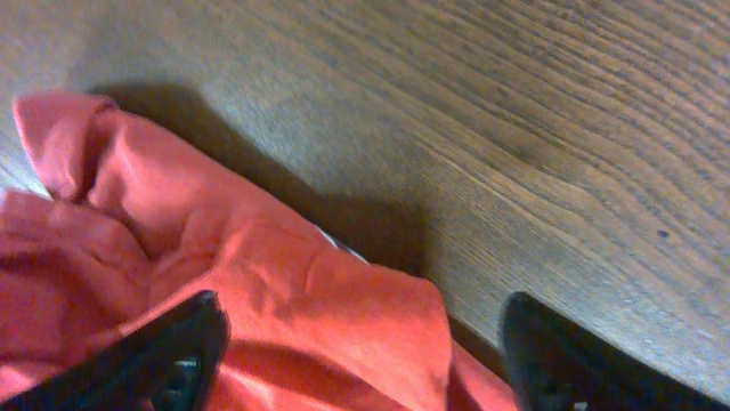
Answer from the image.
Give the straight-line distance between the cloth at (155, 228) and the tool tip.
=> About 10.1 cm
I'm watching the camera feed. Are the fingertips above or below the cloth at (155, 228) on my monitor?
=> Below
